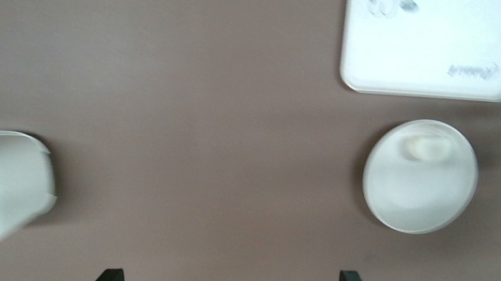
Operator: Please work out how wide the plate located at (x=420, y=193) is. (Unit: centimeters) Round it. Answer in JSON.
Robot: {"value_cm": 20}
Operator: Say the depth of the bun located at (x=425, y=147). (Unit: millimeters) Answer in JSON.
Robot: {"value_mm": 624}
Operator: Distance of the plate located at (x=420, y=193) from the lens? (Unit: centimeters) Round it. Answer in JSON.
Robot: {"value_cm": 64}
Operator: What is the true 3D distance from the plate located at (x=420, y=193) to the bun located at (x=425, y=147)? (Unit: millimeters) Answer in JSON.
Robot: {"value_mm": 84}
